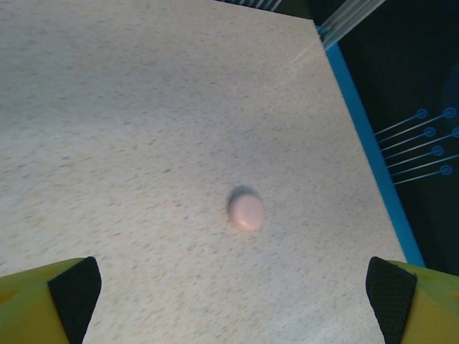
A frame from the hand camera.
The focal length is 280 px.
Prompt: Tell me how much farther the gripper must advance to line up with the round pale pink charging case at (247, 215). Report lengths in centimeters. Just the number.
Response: 22.0

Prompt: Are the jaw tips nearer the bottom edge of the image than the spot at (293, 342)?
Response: no

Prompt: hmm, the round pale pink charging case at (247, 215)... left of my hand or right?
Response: right

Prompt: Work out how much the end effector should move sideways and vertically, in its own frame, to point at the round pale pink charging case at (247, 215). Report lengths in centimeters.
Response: right 1.8, down 13.5

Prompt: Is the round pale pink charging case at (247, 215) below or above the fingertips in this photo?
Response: above

